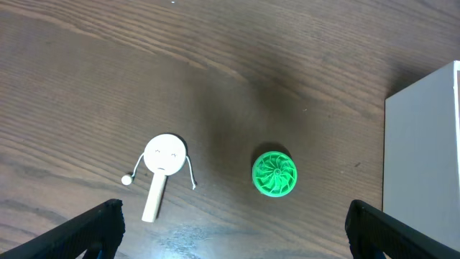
<question>Estimate how much forward motion is left before the fingertips draw level with the white rattle. No need to be exact.</question>
<answer>Approx. 0.17 meters.</answer>
<question>How far in the gripper's pointing direction does the green ribbed disc lie beyond the fingertips? No need to be exact.</question>
<answer>0.15 meters from the fingertips.</answer>
<question>Say whether the green ribbed disc is left of the gripper.</question>
<answer>no</answer>
<question>Relative to my fingertips, how far to the side is the white rattle? No need to be exact.</question>
<answer>For the white rattle: 0.08 meters left.</answer>
